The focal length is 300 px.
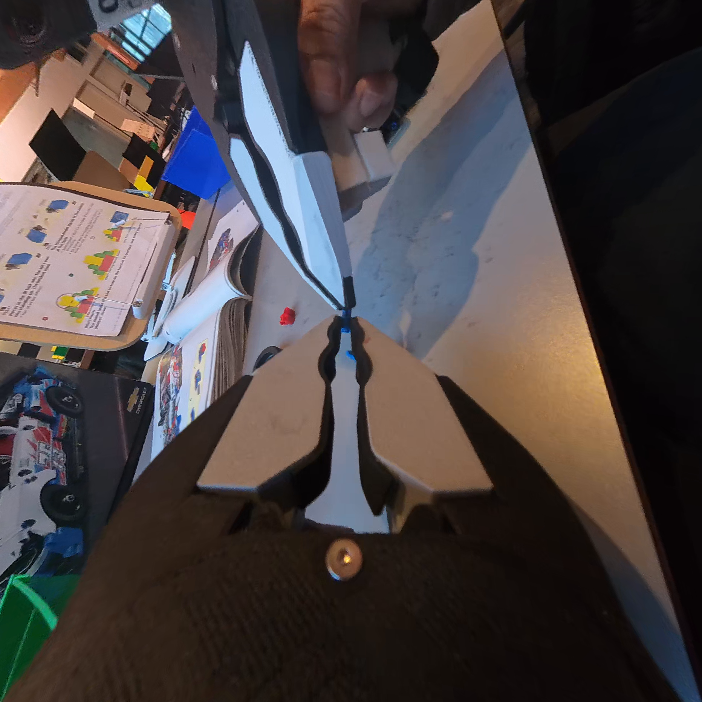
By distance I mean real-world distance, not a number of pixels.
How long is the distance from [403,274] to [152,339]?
26.35 inches

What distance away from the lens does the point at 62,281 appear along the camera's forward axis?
1.607 feet

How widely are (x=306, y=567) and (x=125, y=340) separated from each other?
0.564 meters

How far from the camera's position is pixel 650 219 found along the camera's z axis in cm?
19.2

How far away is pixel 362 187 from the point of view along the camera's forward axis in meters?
0.138

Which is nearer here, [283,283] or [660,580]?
[660,580]

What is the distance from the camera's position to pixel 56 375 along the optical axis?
464 mm

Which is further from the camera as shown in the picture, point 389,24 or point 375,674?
point 389,24

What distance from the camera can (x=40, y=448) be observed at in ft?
1.457

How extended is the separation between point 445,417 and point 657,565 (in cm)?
7.8

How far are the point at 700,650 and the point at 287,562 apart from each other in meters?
0.126

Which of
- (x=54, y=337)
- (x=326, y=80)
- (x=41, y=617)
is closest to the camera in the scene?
(x=326, y=80)

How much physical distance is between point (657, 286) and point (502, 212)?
0.112 meters

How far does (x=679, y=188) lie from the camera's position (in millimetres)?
184

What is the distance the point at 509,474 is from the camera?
0.068 metres

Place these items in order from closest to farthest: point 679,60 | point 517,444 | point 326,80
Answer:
point 517,444 < point 326,80 < point 679,60

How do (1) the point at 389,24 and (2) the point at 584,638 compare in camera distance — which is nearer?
(2) the point at 584,638

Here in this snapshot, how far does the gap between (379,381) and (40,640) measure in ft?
1.441

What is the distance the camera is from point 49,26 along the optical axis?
0.366 ft

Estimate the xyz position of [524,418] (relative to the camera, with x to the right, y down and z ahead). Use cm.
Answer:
(7.1, 2.7, 12.5)

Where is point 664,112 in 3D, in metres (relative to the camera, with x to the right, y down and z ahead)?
(0.206, -0.157, 0.199)

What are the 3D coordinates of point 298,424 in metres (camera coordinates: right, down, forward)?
(-0.014, 0.019, 0.079)

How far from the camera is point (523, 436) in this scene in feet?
0.405
